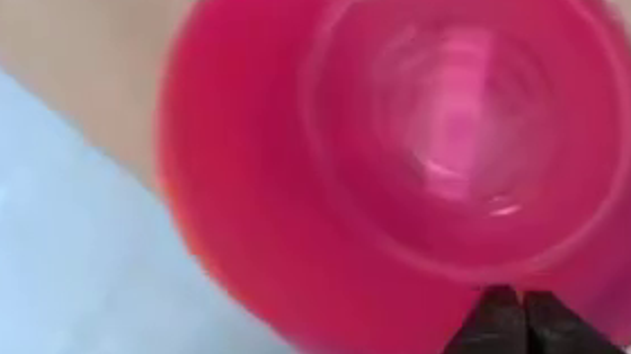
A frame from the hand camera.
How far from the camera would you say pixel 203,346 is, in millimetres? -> 291 millimetres.
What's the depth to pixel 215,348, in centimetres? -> 29.2 centimetres.
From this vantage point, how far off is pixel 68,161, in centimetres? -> 27.1 centimetres.
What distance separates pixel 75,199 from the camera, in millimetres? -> 275 millimetres.
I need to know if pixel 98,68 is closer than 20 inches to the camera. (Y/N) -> Y.
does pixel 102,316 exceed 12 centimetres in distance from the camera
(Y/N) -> Y.
